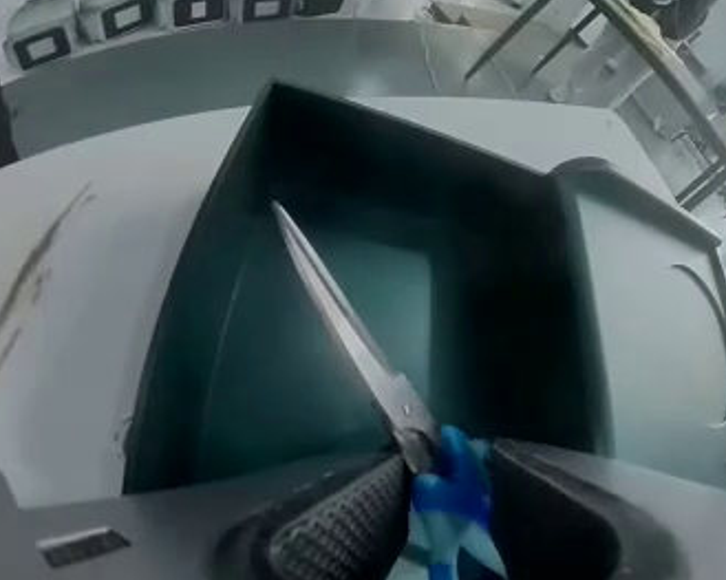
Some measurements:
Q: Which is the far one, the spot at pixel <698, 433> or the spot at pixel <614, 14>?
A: The spot at pixel <614, 14>.
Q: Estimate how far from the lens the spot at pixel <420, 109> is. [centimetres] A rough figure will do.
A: 21 cm.
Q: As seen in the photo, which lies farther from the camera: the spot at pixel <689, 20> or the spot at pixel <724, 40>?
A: The spot at pixel <724, 40>.
